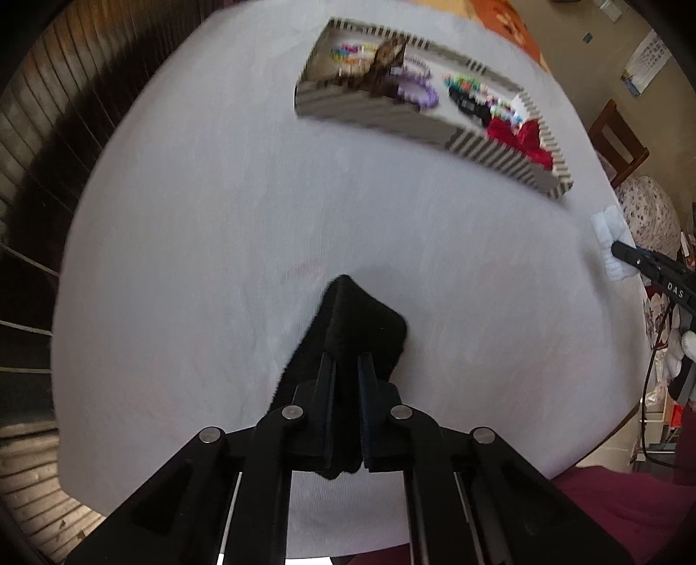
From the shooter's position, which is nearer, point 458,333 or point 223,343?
point 223,343

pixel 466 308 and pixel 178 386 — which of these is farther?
pixel 466 308

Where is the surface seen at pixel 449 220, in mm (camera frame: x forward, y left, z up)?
(205, -84, 59)

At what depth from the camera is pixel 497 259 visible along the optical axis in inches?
8.17

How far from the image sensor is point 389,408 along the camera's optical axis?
8.2cm

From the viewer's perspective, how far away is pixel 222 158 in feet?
0.588

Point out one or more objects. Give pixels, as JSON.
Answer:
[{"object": "black fuzzy band", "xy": [357, 325]}]

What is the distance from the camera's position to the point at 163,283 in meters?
0.151

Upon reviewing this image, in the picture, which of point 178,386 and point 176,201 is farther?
point 176,201

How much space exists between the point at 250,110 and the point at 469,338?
0.274m

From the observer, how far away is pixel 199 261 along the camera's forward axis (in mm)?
160

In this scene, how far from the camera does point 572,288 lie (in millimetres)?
229

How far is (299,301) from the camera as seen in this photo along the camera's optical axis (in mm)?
167

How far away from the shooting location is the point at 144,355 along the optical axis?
0.138 meters

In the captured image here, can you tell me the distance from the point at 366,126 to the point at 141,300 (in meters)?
0.232

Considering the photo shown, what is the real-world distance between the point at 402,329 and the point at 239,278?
105 millimetres

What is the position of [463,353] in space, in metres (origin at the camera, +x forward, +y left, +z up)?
(0.181, -0.085, -0.046)

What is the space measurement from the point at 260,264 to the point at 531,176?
292 mm
